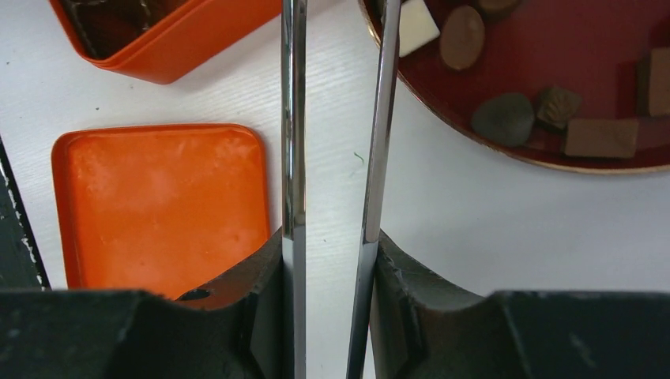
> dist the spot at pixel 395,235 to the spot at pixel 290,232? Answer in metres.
0.158 metres.
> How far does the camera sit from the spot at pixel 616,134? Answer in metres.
0.195 metres.
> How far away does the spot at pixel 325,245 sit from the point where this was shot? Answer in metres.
0.257 metres.
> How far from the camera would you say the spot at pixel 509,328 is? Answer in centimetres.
3.5 centimetres.
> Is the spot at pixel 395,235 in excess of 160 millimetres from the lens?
Yes.
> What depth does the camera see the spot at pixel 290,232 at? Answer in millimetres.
100 millimetres.
